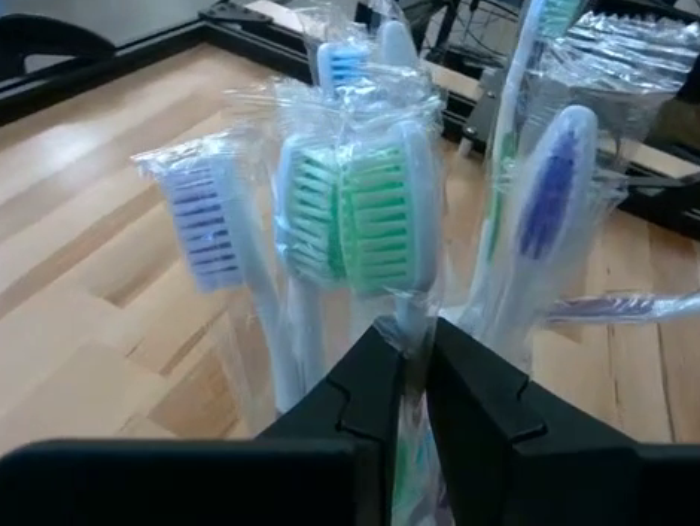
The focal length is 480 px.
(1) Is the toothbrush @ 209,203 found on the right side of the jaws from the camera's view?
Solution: no
